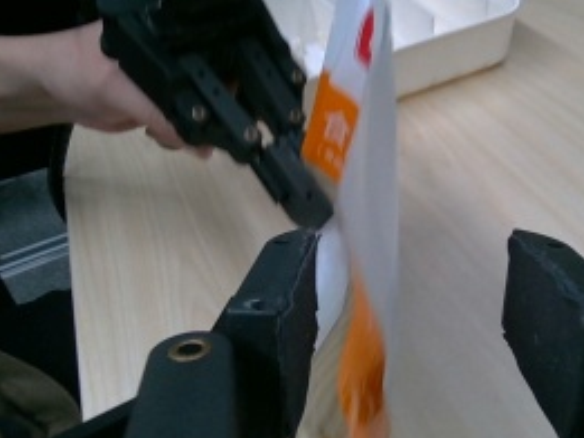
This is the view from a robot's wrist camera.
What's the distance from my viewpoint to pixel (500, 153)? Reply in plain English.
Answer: About 33.2 cm from the camera.
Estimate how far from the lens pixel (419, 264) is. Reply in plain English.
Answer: About 27.9 cm.
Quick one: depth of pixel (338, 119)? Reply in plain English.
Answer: Maybe 17.5 cm.
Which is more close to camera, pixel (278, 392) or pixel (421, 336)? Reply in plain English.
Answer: Pixel (278, 392), it seems.
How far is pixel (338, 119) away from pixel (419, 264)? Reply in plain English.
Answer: Close to 13.5 cm.
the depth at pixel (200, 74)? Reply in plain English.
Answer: I'd say 21.6 cm.
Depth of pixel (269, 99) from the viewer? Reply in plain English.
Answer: It's roughly 23.3 cm from the lens.
